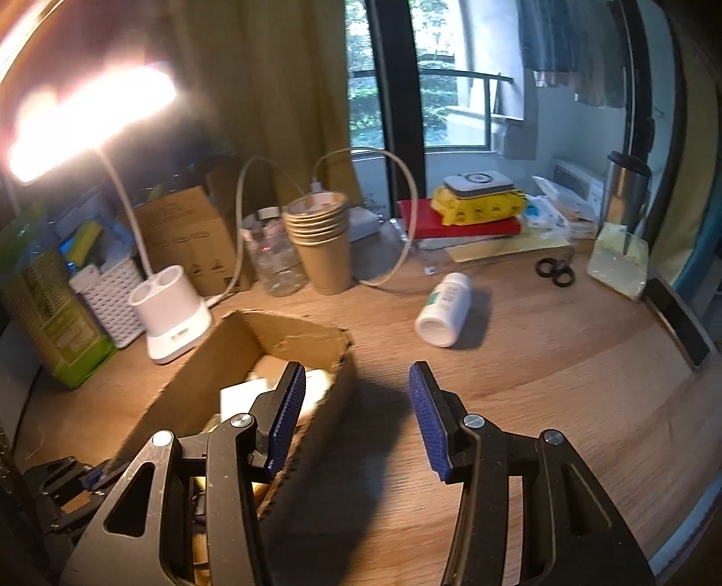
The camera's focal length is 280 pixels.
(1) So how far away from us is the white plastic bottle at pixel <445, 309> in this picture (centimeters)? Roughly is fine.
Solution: 24 centimeters
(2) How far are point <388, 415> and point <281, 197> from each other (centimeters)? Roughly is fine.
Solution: 37 centimeters
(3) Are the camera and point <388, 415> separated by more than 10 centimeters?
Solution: Yep
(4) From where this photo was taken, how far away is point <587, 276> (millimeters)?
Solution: 291 millimeters
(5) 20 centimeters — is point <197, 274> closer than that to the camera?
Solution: Nope
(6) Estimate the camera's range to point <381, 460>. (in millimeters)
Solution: 188 millimeters
